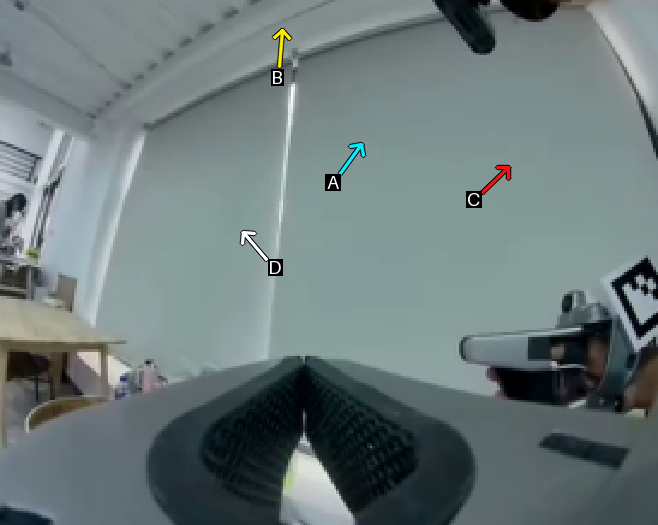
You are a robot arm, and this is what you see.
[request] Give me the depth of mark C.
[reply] 89 cm
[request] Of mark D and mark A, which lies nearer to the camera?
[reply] mark A
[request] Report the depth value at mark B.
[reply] 125 cm
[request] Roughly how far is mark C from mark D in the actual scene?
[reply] 126 cm
